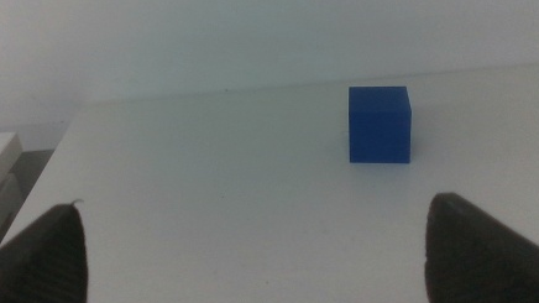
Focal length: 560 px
Operator: In order to align with the blue cube, should the arm translate left or right? Tell me briefly.
Robot: From what I can see, right.
Operator: How much further along its pointing direction must the tool tip go to reach the level of the blue cube in cm? Tell me briefly.
Robot: That'd be 32.8 cm.
